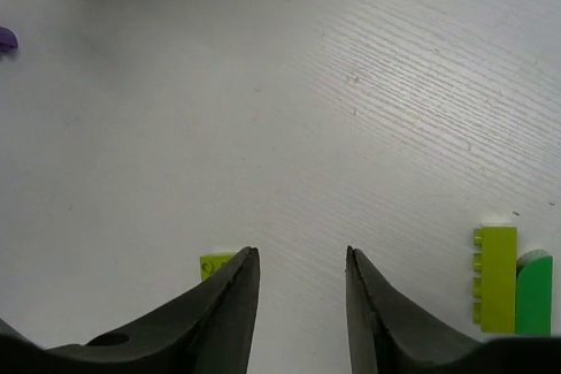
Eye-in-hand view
Is the fingertip distance to the lime studded plastic brick at (496, 264) shorter than 10 centimeters? (yes/no)
=> No
